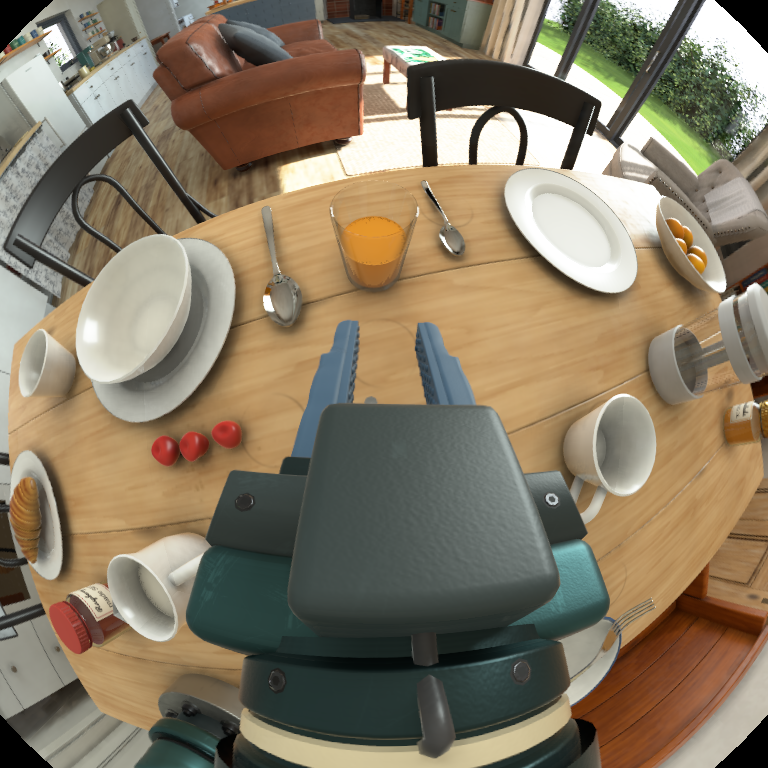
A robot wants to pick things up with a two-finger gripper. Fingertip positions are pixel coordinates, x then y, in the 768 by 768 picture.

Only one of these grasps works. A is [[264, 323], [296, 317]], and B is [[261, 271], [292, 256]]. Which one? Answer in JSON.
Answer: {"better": "B", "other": "finger_hits_object"}

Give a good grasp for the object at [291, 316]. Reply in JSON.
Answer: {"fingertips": [[264, 269], [289, 262]]}

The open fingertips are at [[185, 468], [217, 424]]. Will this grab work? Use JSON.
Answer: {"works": false, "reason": "blocked"}

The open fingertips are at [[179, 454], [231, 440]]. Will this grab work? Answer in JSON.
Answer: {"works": false, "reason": "blocked"}

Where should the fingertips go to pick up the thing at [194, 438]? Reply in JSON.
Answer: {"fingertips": [[198, 472], [200, 422]]}

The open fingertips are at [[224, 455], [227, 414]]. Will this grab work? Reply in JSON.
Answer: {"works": true}

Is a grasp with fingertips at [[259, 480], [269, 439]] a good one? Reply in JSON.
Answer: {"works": false, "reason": "misses"}

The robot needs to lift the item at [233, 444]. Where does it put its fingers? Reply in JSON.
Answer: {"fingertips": [[230, 460], [236, 410]]}

